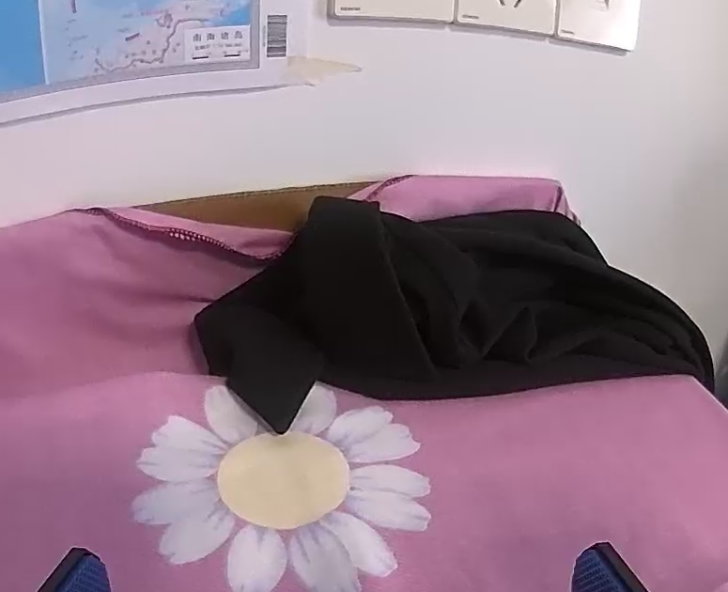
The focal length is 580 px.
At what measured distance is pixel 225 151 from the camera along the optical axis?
0.359m

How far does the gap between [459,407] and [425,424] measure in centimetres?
2.6

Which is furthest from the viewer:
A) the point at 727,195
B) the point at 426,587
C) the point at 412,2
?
the point at 727,195

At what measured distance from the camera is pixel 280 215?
380 millimetres

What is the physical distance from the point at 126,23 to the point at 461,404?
0.960 feet

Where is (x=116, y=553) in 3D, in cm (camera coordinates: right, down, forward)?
(-10.5, 10.6, 21.0)

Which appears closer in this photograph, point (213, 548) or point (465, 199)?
point (213, 548)

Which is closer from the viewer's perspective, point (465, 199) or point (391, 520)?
point (391, 520)

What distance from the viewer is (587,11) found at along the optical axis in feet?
1.212

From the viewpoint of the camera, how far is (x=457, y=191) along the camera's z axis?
0.409 metres

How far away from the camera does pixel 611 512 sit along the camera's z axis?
0.828 feet

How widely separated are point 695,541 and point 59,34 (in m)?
0.441

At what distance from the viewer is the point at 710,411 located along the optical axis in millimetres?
327

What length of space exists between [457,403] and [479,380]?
0.060ft

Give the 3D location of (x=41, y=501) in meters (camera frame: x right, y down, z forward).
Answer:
(-0.152, 0.091, 0.228)

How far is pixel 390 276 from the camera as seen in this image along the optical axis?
31.2 cm

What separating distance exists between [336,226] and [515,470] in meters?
0.164

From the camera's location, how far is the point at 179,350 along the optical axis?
36.0cm

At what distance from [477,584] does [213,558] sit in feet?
0.367

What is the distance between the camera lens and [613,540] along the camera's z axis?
237 mm

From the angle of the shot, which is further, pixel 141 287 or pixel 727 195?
pixel 727 195

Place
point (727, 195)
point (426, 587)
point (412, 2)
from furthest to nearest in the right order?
point (727, 195), point (412, 2), point (426, 587)

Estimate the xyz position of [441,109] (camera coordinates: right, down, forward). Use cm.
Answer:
(5.3, -12.9, 38.0)
